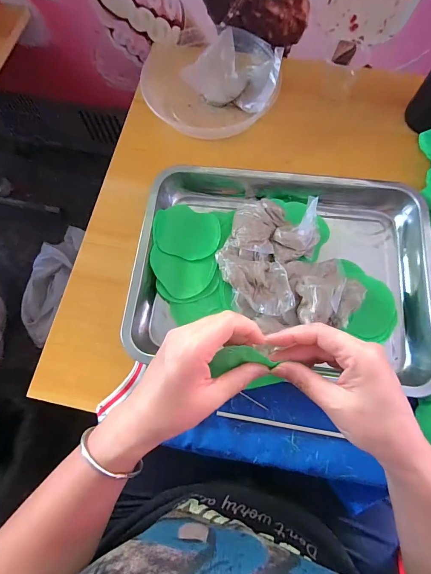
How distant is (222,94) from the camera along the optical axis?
0.506m

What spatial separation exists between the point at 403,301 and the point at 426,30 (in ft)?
1.442

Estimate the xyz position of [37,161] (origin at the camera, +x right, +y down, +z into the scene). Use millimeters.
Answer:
(-644, -455, 1150)

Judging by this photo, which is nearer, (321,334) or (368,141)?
(321,334)

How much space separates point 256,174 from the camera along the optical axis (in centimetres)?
42.8

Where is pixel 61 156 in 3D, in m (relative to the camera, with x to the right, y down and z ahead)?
(-0.561, -0.474, 1.156)

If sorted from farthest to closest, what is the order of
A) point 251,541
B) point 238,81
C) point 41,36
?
point 41,36, point 238,81, point 251,541

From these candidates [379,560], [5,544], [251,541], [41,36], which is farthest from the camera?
[41,36]

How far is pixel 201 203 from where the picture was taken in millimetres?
466

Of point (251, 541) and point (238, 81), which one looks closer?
point (251, 541)

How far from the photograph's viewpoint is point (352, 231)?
449mm

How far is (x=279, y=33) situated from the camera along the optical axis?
544 millimetres

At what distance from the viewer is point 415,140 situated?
512 mm

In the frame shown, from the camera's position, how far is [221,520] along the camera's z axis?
292mm

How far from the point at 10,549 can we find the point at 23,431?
313 mm

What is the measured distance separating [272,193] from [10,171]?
42.75 inches

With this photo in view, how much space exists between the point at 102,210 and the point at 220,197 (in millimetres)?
172

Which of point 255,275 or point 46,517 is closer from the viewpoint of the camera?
point 46,517

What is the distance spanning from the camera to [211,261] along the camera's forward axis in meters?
0.410

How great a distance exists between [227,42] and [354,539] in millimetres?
681

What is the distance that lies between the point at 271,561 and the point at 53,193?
1.291 m

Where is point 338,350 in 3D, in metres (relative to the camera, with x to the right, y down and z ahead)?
(0.090, 0.046, 0.235)

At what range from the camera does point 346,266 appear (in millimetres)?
419
